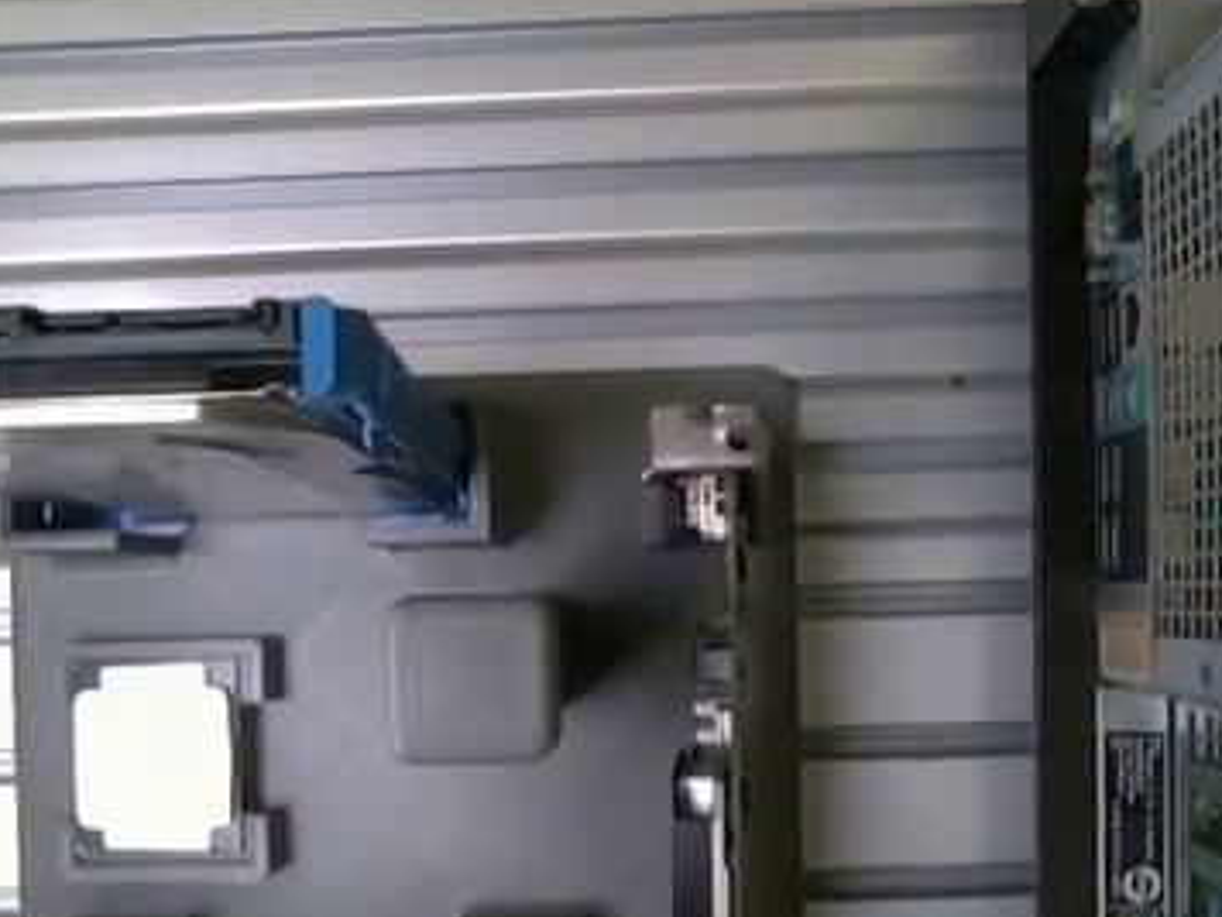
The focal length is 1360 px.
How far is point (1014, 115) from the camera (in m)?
0.370
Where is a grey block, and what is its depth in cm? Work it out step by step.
Location: (478, 698)
Opposite edges: (388, 684), (556, 677)
Size in the image = √((556 - 388)² + (684 - 677)²) = 168 px
Actual size ≈ 2.9 cm
Distance from the camera = focal length · actual size / size in the image = 1360 · 2.9 / 168 = 23.5 cm
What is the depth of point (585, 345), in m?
0.375
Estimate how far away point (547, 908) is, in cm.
37.2
